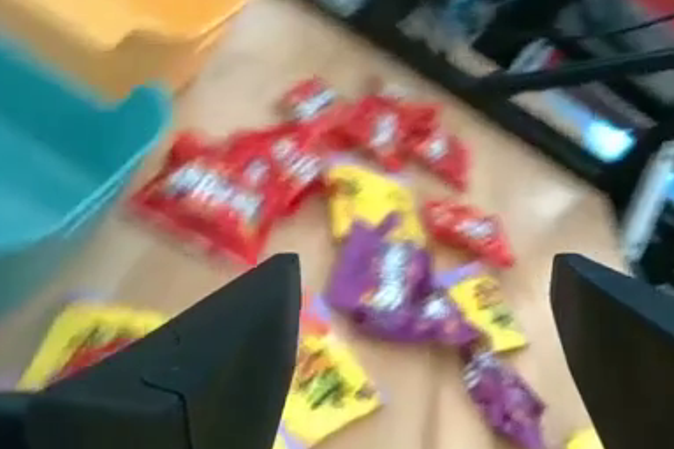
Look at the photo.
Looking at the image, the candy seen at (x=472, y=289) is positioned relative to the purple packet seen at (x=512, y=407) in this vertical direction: up.
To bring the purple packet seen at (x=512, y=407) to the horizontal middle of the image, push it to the left.
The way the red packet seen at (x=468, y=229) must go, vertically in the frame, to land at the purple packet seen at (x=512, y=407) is down.
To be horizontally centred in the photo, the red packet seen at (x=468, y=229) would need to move left.
